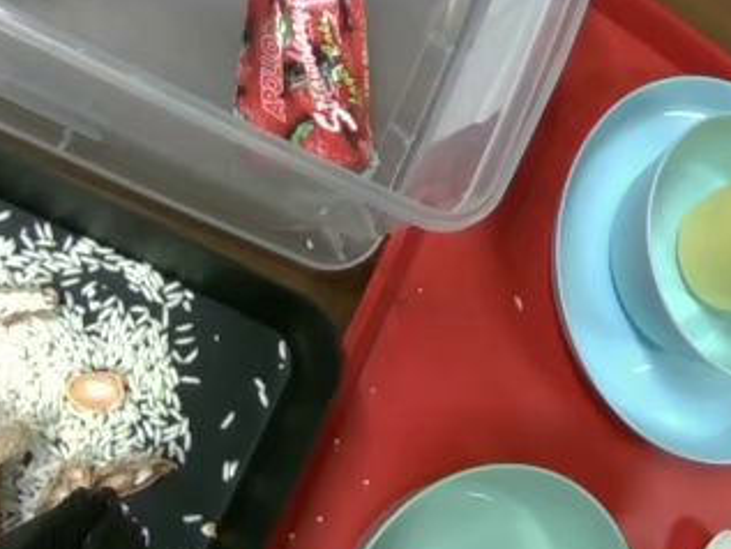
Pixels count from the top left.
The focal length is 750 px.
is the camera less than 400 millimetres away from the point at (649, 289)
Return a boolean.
true
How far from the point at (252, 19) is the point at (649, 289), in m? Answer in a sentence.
The segment joining the point at (649, 289) and the point at (252, 19) has a length of 0.194 metres.
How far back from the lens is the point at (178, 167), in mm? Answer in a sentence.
From the viewpoint of this photo, the point at (178, 167) is 295 millimetres away.
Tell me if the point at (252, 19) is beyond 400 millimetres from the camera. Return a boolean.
false
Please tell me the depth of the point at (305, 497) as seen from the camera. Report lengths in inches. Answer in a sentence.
In camera coordinates, the point at (305, 497) has a depth of 11.6 inches.
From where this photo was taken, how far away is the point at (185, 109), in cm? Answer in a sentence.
The depth of the point at (185, 109) is 20.9 centimetres.
